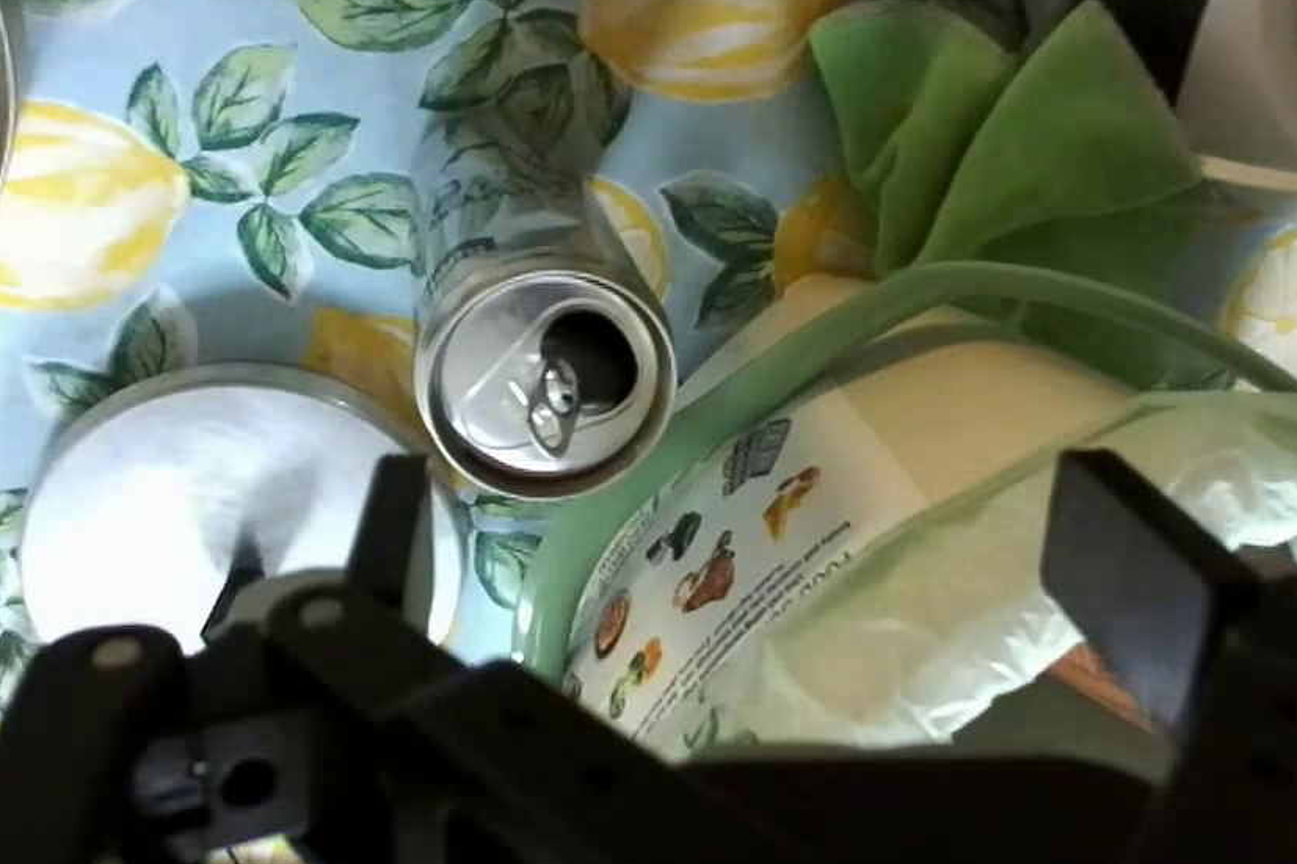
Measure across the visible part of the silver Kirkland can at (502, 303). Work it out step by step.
Physical span: about 5.0 cm
Opposite edges: (415, 304), (657, 303)
Apparent span = sqrt((657 - 415)^2 + (304 - 303)^2) = 242 px
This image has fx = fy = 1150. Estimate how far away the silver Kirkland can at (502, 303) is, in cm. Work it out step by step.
Depth = focal length * physical span / apparent span = 1150 * 5.0 / 242 = 23.8 cm
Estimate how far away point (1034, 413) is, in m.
0.269
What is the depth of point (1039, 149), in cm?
34.4
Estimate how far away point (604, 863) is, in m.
0.076
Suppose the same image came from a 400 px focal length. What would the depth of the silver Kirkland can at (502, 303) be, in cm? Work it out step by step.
Depth = focal length * physical span / apparent span = 400 * 5.0 / 242 = 8.3 cm
